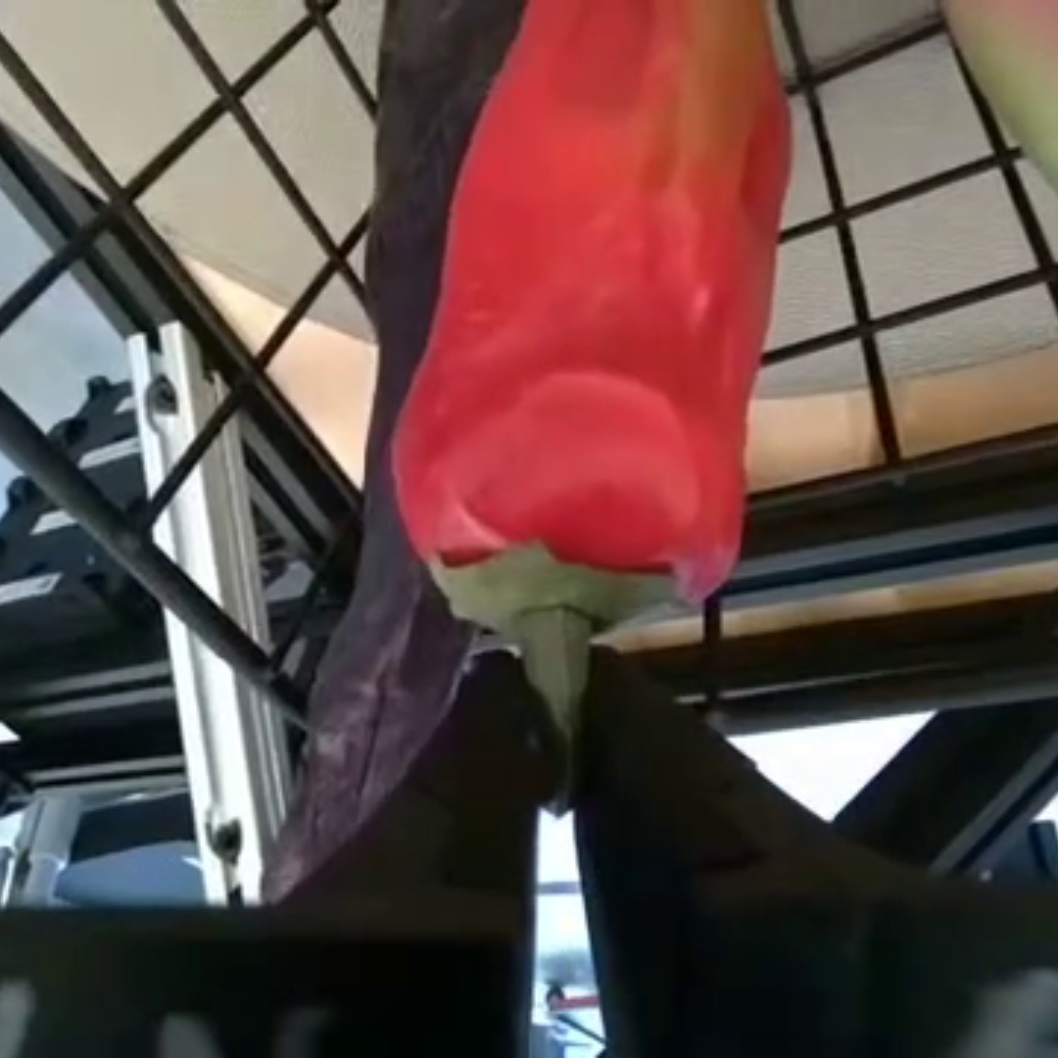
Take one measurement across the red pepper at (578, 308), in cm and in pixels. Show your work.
True size ≈ 3.5 cm
Endpoints: (442, 289), (765, 334)
Size in the image = √((765 - 442)² + (334 - 289)²) = 326 px
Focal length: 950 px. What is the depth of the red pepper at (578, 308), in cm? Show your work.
Distance = focal length · true size / size in the image = 950 · 3.5 / 326 = 10.2 cm
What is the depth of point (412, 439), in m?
0.098
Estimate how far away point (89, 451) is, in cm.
44.8
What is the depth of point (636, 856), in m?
0.074
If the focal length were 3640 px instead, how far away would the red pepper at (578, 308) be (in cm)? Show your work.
Distance = focal length · true size / size in the image = 3640 · 3.5 / 326 = 39.1 cm
